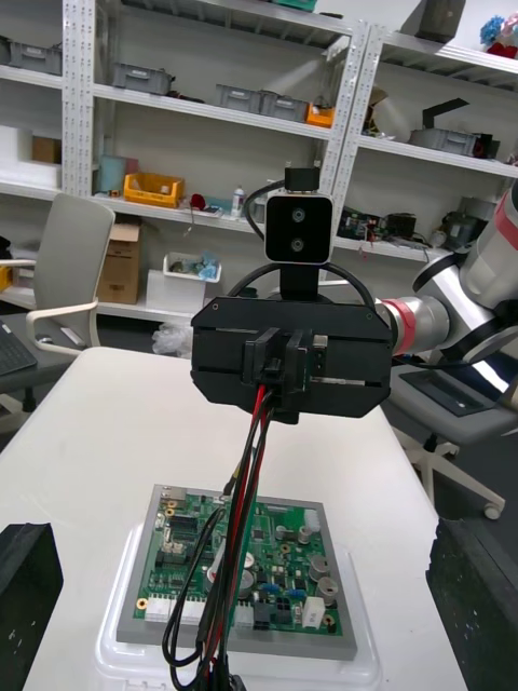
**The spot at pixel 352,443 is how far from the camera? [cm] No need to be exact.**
87 cm

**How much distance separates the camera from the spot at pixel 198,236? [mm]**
2801 mm

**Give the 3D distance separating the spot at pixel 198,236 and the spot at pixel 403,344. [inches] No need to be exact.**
98 in

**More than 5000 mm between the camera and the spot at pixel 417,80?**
no

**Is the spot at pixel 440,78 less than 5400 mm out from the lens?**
yes

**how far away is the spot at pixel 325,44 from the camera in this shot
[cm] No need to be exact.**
234 cm

